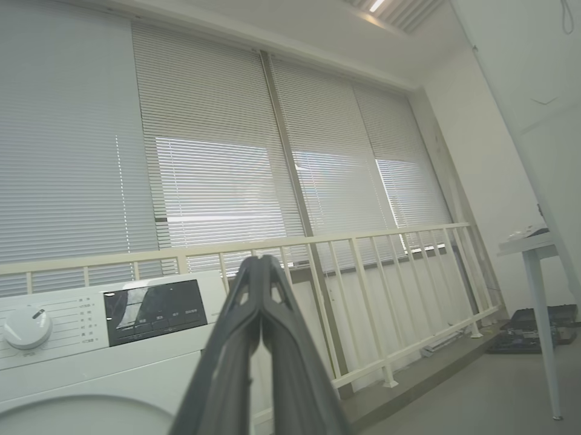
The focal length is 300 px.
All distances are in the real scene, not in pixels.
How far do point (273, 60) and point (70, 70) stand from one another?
1284 millimetres

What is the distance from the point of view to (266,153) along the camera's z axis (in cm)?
179.9

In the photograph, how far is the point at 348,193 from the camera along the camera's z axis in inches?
83.24

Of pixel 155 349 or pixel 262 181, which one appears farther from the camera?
pixel 262 181

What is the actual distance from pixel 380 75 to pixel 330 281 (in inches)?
78.18

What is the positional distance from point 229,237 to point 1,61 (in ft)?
4.097

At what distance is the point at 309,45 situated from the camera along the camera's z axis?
2.276 meters

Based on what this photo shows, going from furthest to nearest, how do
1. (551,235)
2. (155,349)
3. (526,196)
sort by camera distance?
(526,196) → (551,235) → (155,349)

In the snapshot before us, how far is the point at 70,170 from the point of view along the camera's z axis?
3.815 feet

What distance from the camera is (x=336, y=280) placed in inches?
69.93

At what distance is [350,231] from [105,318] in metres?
1.705

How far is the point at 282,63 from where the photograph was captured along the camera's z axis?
2.133 meters

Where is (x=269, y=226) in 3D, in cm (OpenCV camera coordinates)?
(-12.3, 5.1, 165.2)

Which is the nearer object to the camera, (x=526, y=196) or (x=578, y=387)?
(x=578, y=387)

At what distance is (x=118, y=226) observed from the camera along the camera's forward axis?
3.960ft

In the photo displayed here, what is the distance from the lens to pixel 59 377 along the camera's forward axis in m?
0.368

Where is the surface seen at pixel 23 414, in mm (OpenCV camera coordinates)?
(-323, 241, 332)

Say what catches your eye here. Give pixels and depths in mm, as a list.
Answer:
- white table (531, 247): 1136 mm
